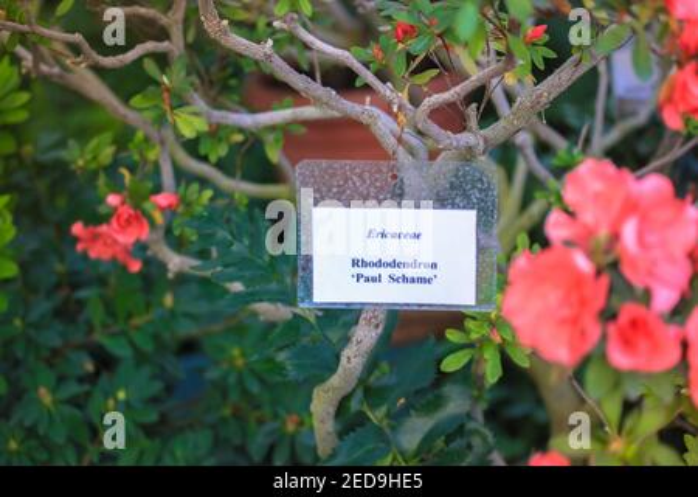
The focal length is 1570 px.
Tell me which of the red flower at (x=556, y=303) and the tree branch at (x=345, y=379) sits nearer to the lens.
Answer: It looks like the red flower is nearer.
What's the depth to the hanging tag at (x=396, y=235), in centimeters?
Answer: Somewhere near 76.9 cm.
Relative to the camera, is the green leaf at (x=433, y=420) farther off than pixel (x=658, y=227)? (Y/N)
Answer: Y
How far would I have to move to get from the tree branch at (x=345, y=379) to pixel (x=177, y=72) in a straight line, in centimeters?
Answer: Estimated: 19.1 cm.
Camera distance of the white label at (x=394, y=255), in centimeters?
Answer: 77.0 cm or so.
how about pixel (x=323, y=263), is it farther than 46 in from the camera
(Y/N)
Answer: N
